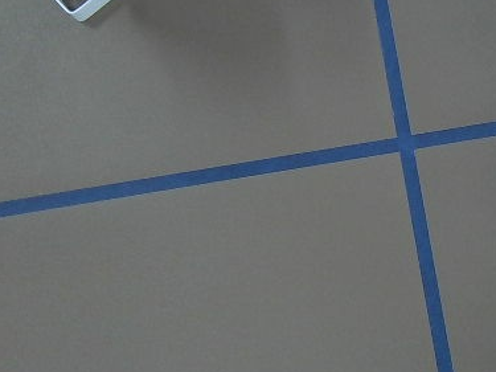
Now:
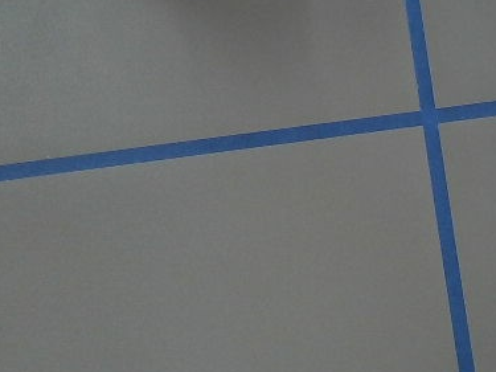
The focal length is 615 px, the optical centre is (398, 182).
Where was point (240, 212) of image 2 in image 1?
[225, 241]
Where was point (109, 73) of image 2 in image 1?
[97, 111]
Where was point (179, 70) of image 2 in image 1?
[164, 107]
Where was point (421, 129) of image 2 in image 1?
[398, 155]
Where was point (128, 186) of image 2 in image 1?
[118, 219]
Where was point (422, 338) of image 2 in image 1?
[405, 357]
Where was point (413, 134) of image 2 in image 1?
[390, 160]
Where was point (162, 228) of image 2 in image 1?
[151, 258]
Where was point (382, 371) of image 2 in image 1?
out of view
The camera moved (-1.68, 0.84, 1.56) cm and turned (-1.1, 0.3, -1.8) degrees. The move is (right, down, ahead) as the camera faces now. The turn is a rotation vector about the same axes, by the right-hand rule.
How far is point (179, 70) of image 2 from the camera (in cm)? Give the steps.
In image 1: (164, 107)
Lens distortion: small
Without the rotation = (164, 107) rotated by (1.1, -0.3, 1.8) degrees = (162, 87)
Shift in x = 162 − 179 = -17 px
Pixels from centre = 162 − 398 = -236 px
Depth = (focal length × move right − pixels from centre × move ahead) / shift = (615 × (-1.68) − (-236) × 1.56) / (-17) = (-1033.2 − (-368.16)) / (-17) = -665.04 / (-17) = 39.1 cm
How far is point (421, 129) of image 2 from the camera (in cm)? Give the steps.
In image 1: (398, 155)
Lens distortion: small
Without the rotation = (398, 155) rotated by (1.1, -0.3, 1.8) degrees = (396, 143)
Shift in x = 396 − 421 = -25 px
Pixels from centre = 396 − 398 = -2 px
Depth = (focal length × move right − pixels from centre × move ahead) / shift = (615 × (-1.68) − (-2) × 1.56) / (-25) = (-1033.2 − (-3.12)) / (-25) = -1030.08 / (-25) = 41.2 cm
